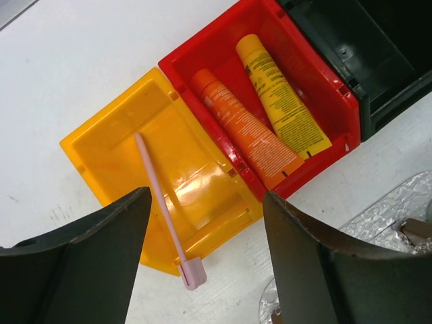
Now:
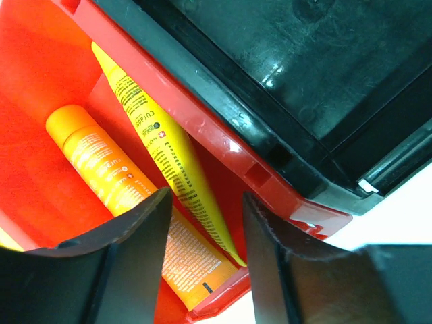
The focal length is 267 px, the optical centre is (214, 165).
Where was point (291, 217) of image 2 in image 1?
[352, 111]
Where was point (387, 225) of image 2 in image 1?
[368, 166]
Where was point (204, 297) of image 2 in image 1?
[281, 180]
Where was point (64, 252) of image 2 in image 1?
on the gripper
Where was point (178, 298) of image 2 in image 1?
[262, 183]
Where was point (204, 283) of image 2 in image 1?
[282, 171]
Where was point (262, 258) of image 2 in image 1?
on the gripper
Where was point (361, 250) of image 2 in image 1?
on the gripper
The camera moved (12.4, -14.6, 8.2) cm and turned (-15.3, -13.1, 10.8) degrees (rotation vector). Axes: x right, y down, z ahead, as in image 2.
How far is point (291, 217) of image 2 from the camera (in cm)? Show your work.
Same point in image 1: (352, 111)
Lens distortion: small
With the camera's turn undone = (352, 111) rotated by (15.3, 13.1, -10.8) degrees = (441, -28)
Disparity in y = -28 - 217 = -245 px
Pixels from centre = -28 - 165 = -193 px
Depth = (focal length * move down - pixels from centre * move ahead) / disparity = (267 * (-14.6) - (-193) * 8.2) / (-245) = (-3898.2 - (-1582.6)) / (-245) = -2315.6 / (-245) = 9.5 cm
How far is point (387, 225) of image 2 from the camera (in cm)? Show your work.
Same point in image 1: (368, 166)
Lens distortion: small
With the camera's turn undone = (368, 166) rotated by (15.3, 13.1, -10.8) degrees = (465, 42)
Disparity in y = 42 - 225 = -183 px
Pixels from centre = 42 - 165 = -123 px
Depth = (focal length * move down - pixels from centre * move ahead) / disparity = (267 * (-14.6) - (-123) * 8.2) / (-183) = (-3898.2 - (-1008.6)) / (-183) = -2889.6 / (-183) = 15.8 cm
